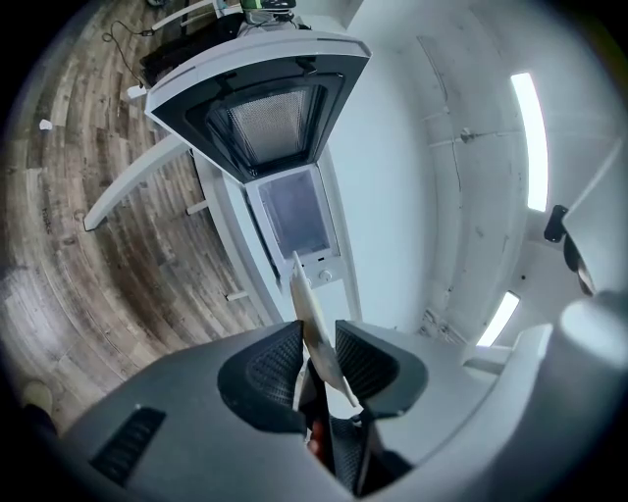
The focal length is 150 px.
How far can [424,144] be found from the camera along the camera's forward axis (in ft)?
5.099

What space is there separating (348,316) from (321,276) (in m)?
2.105

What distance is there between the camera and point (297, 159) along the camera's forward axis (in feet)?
1.218

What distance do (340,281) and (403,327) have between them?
6.786ft

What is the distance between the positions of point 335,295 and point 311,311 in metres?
2.119

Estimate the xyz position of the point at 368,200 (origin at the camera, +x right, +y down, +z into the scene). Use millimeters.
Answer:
(621, -598, 1668)

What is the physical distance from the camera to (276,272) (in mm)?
537

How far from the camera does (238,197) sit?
0.378 m

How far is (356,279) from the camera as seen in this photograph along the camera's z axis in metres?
1.997

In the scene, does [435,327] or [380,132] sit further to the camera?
[435,327]

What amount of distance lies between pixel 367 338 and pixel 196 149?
0.986ft

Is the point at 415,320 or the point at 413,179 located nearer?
the point at 413,179

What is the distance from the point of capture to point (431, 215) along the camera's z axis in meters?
1.930

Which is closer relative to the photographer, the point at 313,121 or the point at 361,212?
the point at 313,121

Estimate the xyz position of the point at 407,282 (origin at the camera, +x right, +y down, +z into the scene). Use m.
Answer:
(1.540, 0.547, 2.250)

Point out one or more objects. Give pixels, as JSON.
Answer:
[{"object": "plate", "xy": [311, 318]}]

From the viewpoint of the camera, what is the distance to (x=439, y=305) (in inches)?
90.84

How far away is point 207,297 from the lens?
1045 mm
